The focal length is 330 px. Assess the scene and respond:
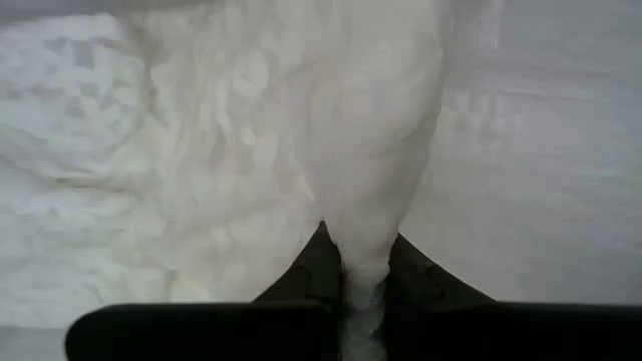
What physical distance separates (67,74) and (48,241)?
121 millimetres

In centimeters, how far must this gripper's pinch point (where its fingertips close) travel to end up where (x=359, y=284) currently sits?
2.4

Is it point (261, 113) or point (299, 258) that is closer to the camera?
point (299, 258)

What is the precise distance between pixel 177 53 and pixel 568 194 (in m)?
0.278

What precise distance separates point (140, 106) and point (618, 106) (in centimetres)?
30.6

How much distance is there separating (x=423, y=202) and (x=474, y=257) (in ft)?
0.155

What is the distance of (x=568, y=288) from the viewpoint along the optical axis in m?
0.199

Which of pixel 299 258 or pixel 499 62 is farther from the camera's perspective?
pixel 499 62

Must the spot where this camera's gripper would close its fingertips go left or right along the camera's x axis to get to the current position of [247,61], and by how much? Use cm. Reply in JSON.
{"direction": "left", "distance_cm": 6.4}

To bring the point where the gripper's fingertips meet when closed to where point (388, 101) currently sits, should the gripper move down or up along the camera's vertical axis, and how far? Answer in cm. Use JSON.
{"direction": "up", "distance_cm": 7.4}

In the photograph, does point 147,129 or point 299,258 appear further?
point 147,129

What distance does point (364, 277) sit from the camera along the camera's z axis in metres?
0.087

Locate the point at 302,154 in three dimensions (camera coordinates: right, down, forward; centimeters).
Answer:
(-1.4, -2.0, 23.6)

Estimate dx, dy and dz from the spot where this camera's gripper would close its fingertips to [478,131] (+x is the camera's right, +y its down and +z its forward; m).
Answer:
(0.087, -0.050, 0.092)

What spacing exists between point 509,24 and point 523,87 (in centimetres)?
3.9

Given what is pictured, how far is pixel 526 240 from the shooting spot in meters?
0.201

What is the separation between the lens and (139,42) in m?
0.237

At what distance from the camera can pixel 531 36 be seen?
0.192 metres

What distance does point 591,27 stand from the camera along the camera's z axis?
0.613ft

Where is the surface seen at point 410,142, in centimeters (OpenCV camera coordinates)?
(6.2, -2.7, 22.8)

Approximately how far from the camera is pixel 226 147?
0.233 m

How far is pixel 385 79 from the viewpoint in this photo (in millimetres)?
223

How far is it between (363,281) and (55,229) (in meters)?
0.246

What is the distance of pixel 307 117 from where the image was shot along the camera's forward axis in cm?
23.6

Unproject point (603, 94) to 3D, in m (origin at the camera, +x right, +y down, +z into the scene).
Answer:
(0.165, -0.051, 0.188)
